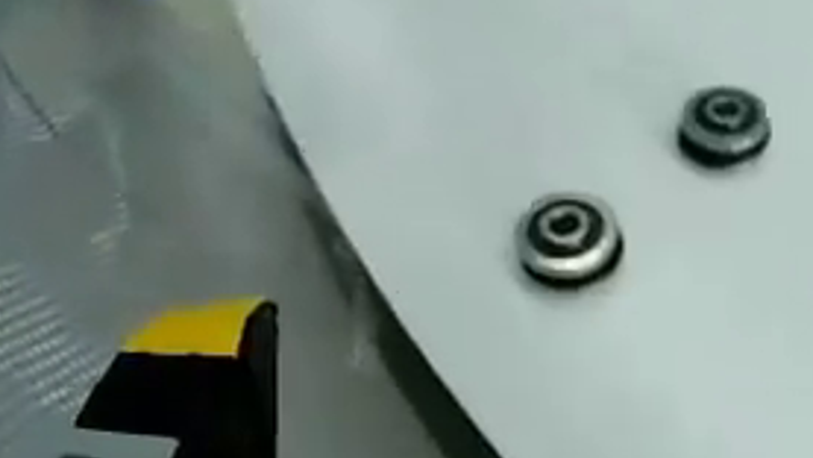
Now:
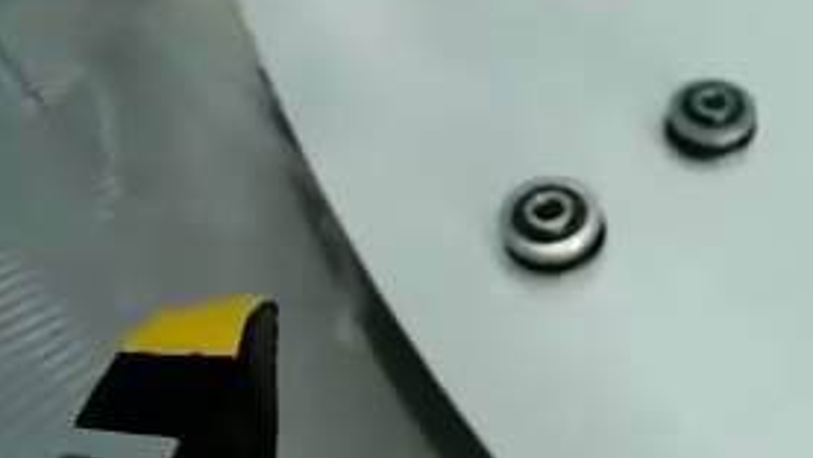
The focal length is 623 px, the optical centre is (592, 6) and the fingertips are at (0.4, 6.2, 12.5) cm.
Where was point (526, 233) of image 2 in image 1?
[543, 248]
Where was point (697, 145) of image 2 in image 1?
[711, 153]
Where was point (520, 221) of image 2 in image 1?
[536, 237]
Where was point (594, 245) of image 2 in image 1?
[611, 258]
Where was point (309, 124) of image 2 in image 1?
[318, 149]
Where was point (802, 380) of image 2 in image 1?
out of view
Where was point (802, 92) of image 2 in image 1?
[811, 98]
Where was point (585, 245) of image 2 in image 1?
[603, 259]
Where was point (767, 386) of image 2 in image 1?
[789, 395]
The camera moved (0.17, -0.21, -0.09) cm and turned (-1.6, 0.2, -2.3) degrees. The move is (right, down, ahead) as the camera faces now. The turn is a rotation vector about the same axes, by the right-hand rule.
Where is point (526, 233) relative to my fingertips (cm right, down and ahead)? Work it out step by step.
Same point in image 1: (543, 248)
Lens distortion: small
With the camera's turn undone = (543, 248) rotated by (1.6, -0.2, 2.3) degrees = (532, 226)
Disparity in y = 226 − 233 = -7 px, too small to triangulate
Depth by eye ≈ 23.1 cm
Right of the camera ≈ -2.6 cm
Down from the camera ≈ 8.9 cm
From the fingertips = (right, down, depth) − fingertips = (-2.6, 8.9, 23.1) − (0.4, 6.2, 12.5) = (-3.0, 2.7, 10.6) cm
Between the fingers? no
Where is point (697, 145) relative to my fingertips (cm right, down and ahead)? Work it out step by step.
Same point in image 1: (711, 153)
Lens distortion: small
With the camera's turn undone = (711, 153) rotated by (1.6, -0.2, 2.3) degrees = (702, 139)
Disparity in y = 139 − 145 = -6 px, too small to triangulate
Depth by eye ≈ 27.7 cm
Right of the camera ≈ 4.8 cm
Down from the camera ≈ 6.3 cm
From the fingertips = (right, down, depth) − fingertips = (4.8, 6.3, 27.7) − (0.4, 6.2, 12.5) = (4.4, 0.1, 15.2) cm
Between the fingers? no
